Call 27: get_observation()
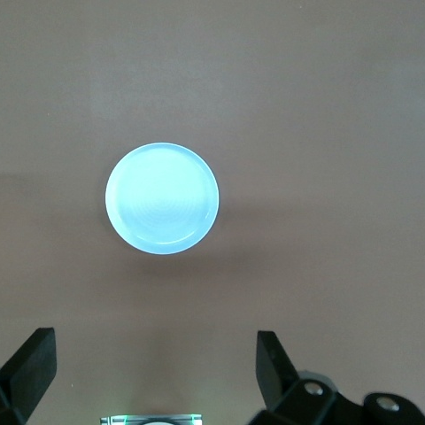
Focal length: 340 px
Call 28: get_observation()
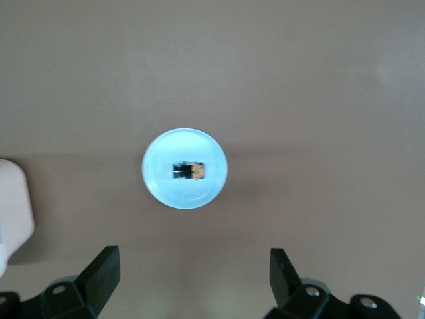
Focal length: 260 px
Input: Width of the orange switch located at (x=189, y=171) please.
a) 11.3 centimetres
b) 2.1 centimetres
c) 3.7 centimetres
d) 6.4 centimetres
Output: c) 3.7 centimetres
